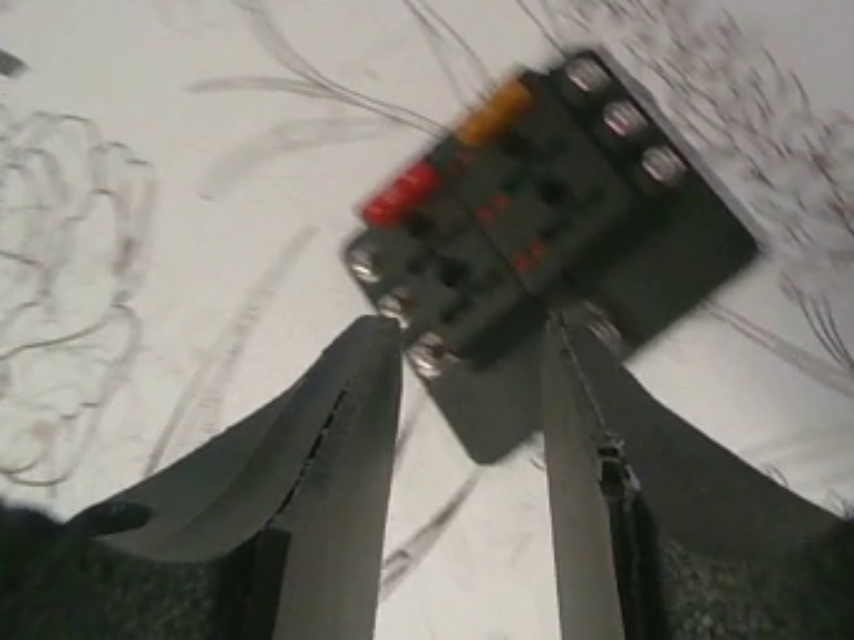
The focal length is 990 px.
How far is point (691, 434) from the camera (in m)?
0.098
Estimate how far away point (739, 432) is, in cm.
22.4
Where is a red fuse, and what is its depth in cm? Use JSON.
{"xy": [416, 180], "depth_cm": 23.3}
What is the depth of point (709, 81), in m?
0.242
